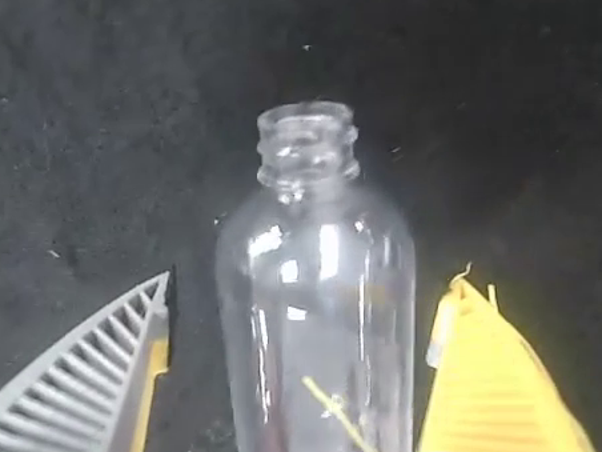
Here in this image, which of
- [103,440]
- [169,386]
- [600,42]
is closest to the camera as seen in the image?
[103,440]

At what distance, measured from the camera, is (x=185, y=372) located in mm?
176

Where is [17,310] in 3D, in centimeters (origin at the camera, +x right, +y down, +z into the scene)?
(-8.4, 2.5, 17.5)

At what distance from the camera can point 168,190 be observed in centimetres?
15.6

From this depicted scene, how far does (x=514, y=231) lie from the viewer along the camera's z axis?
0.493ft

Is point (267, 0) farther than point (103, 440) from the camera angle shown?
Yes

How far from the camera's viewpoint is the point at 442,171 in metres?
0.147

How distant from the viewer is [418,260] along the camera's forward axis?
0.509 ft

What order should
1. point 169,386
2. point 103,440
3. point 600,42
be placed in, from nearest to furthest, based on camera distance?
point 103,440
point 600,42
point 169,386

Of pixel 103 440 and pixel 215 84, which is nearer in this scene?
pixel 103 440

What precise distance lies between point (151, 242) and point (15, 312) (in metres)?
0.051

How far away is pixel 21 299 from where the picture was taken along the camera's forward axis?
0.568ft

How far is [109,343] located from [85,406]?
0.61 inches

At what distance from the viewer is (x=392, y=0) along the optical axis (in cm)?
13.5

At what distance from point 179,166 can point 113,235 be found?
0.028m

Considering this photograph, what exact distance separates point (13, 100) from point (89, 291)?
5.6cm

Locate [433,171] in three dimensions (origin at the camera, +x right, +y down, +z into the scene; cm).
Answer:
(3.1, -1.3, 14.7)

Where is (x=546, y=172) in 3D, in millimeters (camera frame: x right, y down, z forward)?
(56, -12, 145)

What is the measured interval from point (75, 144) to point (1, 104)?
22mm

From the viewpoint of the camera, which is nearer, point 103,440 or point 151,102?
point 103,440

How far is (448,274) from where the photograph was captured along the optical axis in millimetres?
156

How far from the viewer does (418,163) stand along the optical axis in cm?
14.7

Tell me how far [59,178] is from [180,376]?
0.067 m
